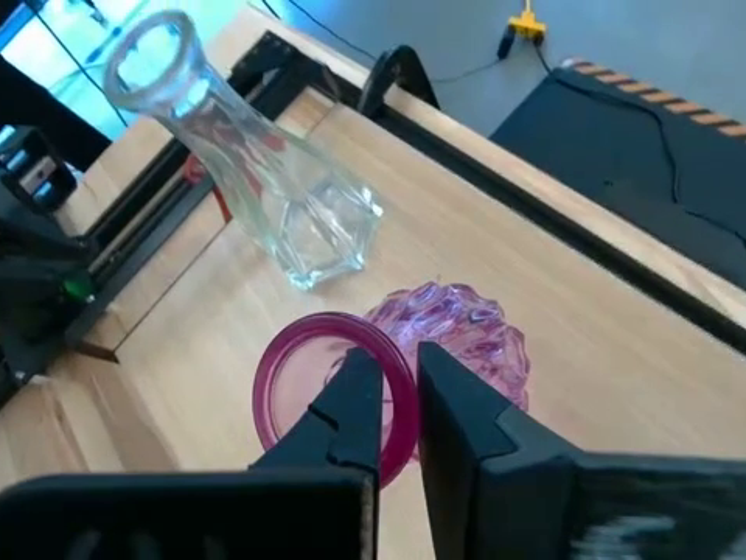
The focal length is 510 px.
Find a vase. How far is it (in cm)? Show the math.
Pixel: (303, 207)
Edges: (128, 33), (362, 267)
Size in the image = sqrt((362 - 128)^2 + (267 - 33)^2) = 331 px
Real size ≈ 13.5 cm
Distance = focal length * real size / size in the image = 510 * 13.5 / 331 = 20.8 cm
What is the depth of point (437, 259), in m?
0.232
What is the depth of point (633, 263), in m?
0.336
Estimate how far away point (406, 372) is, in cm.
10.0
